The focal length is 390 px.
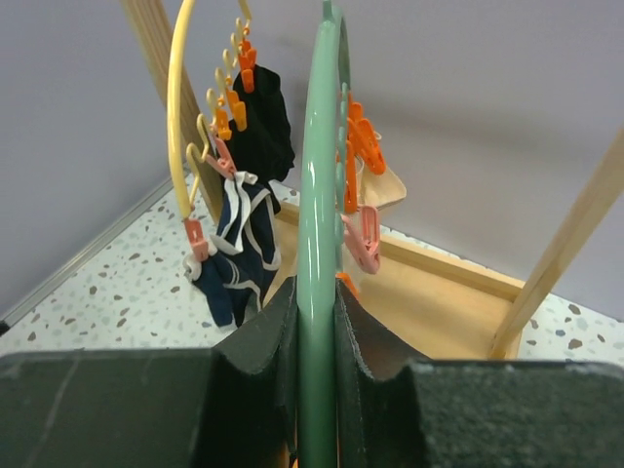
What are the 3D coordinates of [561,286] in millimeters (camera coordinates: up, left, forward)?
(-80, -421, 663)

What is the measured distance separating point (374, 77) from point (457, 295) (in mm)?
399

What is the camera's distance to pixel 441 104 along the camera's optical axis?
1.811ft

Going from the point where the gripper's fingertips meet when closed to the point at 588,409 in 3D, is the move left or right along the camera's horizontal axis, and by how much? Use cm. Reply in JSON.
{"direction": "right", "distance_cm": 2.4}

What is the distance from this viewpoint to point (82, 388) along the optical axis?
32mm

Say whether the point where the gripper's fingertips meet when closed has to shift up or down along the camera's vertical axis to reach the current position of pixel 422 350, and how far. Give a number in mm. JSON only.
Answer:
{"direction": "down", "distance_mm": 164}

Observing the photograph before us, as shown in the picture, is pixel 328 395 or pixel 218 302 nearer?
pixel 328 395

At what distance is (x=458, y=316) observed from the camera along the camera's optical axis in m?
0.66

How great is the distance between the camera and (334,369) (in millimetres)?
109

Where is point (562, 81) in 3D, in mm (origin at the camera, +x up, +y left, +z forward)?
(187, -285, 446)

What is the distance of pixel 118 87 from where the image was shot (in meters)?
0.82

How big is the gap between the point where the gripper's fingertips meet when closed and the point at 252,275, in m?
0.39

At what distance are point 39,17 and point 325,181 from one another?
80.5 cm

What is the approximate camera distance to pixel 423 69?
53.0cm

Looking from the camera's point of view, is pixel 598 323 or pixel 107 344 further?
pixel 107 344

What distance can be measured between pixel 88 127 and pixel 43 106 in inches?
3.64

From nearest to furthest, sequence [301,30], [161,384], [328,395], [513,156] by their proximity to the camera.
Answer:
[161,384], [328,395], [513,156], [301,30]

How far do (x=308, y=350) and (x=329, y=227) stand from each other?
38mm

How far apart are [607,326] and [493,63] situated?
1.576 feet

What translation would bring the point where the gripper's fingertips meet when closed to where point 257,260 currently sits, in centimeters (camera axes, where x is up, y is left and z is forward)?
(-1.2, 8.6, 39.6)

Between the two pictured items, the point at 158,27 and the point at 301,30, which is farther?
the point at 301,30

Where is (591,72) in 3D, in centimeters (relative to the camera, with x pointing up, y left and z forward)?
(18.8, -30.5, 42.5)

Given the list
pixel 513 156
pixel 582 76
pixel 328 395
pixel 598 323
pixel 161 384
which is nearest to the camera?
pixel 161 384

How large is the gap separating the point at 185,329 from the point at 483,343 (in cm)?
51.8

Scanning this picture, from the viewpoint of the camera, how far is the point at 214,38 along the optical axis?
2.344 feet

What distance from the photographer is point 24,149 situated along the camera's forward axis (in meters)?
0.71

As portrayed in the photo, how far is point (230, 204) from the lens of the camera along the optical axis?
49.0 cm
